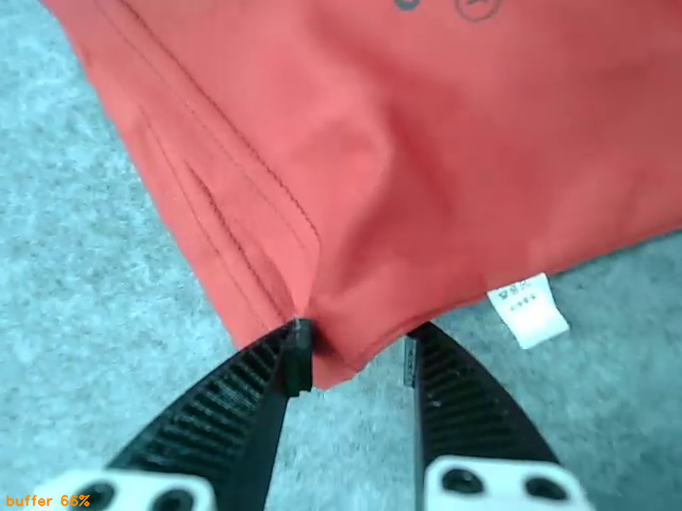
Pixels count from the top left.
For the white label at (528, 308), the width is 0.6 in.
